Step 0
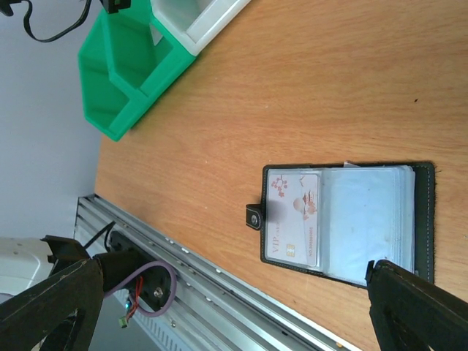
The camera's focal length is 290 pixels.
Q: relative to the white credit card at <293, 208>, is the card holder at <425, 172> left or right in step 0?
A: right
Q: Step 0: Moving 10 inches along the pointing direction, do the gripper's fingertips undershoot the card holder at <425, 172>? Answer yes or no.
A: no
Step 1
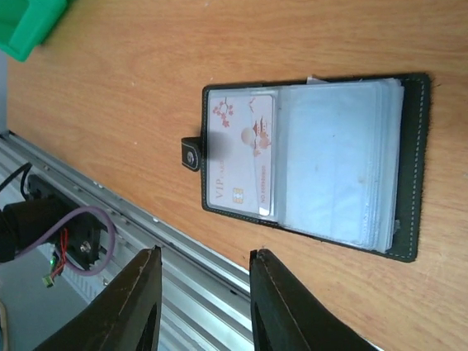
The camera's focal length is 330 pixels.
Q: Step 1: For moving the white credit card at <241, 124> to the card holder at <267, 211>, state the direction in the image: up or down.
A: down
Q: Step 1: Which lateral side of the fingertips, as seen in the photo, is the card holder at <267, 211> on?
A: right
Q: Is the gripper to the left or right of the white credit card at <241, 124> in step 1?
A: left
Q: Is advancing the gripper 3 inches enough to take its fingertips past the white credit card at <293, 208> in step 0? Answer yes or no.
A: no
